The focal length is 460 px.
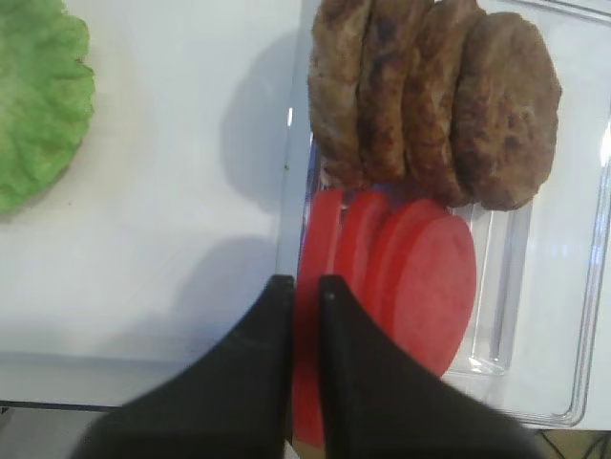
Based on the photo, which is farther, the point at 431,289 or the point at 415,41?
the point at 431,289

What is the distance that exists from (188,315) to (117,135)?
0.094 m

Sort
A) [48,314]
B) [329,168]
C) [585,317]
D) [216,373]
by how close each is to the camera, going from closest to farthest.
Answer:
[216,373] < [329,168] < [48,314] < [585,317]

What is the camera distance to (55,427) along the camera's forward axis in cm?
21.5

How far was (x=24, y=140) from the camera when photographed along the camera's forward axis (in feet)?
0.661

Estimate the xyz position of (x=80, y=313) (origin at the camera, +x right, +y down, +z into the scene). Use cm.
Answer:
(-10.9, 4.7, 22.5)

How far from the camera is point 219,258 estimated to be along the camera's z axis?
234 mm

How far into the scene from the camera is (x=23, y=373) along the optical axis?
22.1 centimetres

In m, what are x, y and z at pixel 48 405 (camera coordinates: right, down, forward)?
(-0.117, 0.086, 0.212)

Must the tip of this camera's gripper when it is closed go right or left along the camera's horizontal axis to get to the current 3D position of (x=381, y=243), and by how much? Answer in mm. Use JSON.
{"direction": "right", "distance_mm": 32}

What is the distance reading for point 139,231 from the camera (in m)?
0.229

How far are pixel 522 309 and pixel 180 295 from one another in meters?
0.185

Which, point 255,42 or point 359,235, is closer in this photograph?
point 359,235

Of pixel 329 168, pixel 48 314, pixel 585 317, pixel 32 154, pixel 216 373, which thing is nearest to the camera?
pixel 216 373

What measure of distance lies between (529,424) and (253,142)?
0.700 ft

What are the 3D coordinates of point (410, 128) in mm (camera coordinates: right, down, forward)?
(40, -34, 183)

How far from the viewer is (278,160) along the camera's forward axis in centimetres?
23.8

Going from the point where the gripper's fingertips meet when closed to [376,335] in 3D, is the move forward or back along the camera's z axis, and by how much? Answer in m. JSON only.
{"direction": "back", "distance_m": 0.035}

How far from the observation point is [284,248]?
238 millimetres

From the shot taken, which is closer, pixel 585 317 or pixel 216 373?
pixel 216 373

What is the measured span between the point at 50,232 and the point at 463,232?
0.199m

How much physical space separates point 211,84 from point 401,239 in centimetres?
12.1

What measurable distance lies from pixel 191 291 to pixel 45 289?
6.7 cm

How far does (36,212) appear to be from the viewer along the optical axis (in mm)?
222

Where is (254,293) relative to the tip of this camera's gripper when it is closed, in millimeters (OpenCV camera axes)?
(-27, 14, 114)

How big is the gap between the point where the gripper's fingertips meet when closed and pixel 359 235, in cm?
7.3

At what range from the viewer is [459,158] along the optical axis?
0.645ft
